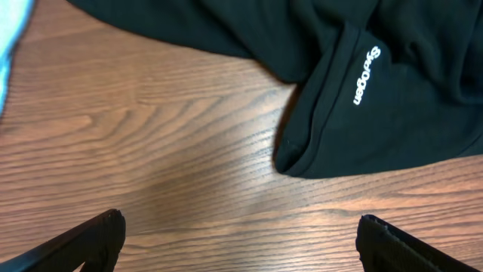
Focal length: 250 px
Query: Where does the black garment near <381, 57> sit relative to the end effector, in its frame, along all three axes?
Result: Right 0.119 m, up 0.042 m, forward 0.146 m.
